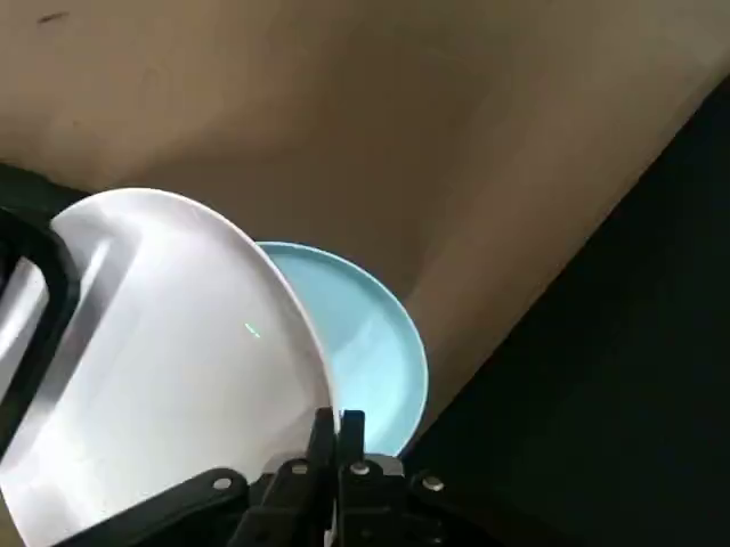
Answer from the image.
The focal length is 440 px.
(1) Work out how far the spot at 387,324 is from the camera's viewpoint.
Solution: around 0.280m
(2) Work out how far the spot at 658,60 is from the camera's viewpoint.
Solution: around 0.454m
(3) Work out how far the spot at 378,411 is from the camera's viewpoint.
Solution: around 0.286m
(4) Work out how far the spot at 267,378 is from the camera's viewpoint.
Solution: around 0.162m
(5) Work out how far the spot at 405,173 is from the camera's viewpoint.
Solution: around 0.336m
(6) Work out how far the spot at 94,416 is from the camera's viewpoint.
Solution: around 0.183m
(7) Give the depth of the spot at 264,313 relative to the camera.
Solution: around 0.161m
